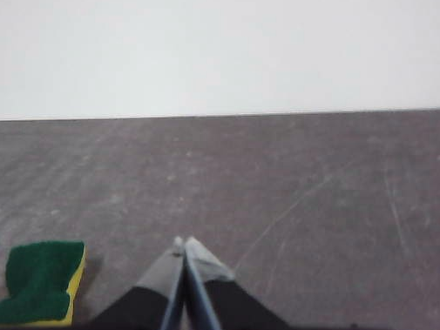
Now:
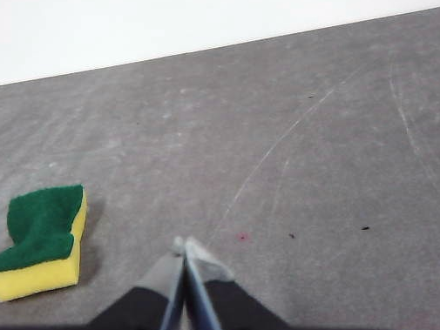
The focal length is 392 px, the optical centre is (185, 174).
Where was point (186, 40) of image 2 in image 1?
[197, 104]
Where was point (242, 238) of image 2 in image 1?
hidden
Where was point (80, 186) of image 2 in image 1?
[81, 243]
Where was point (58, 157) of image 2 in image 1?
[61, 205]
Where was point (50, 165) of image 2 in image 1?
[53, 212]
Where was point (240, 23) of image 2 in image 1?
[248, 96]
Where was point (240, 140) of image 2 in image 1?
[239, 214]
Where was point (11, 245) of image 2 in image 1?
[6, 295]
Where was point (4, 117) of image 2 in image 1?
[12, 154]
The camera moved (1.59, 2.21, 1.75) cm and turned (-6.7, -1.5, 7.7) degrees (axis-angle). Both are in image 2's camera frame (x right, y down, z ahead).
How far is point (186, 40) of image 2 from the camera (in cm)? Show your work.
In image 1: (197, 104)
Lens distortion: small
Without the rotation = (197, 104) rotated by (6.7, 1.5, -7.7) degrees = (195, 54)
Shift in y = 54 - 40 = 14 px
Pixels from centre = 54 - 174 = -120 px
Depth = (focal length * move down - pixels from centre * move ahead) / shift = (392 * 2.21 - (-120) * 1.75) / 14 = (866.32 - (-210)) / 14 = 1076.32 / 14 = 76.9 cm
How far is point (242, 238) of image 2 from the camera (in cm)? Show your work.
In image 1: hidden, so can't triangulate
Depth by eye ≈ 30.9 cm
